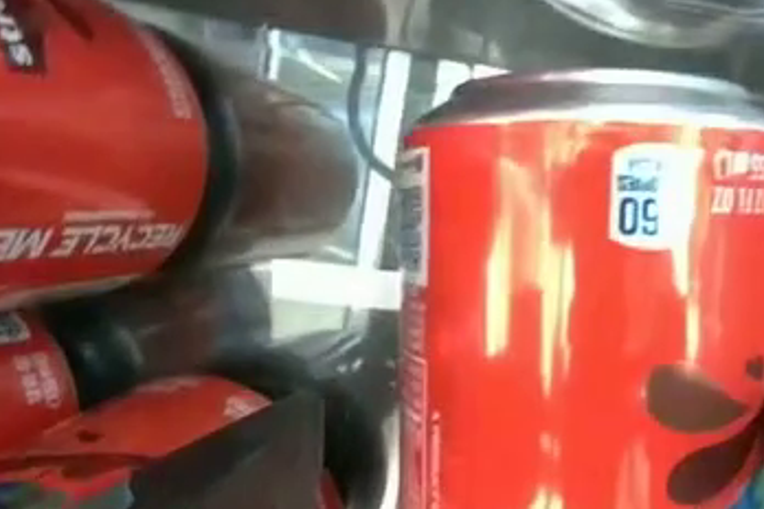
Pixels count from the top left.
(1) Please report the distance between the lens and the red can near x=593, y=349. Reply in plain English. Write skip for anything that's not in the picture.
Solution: Its depth is about 3.3 inches.
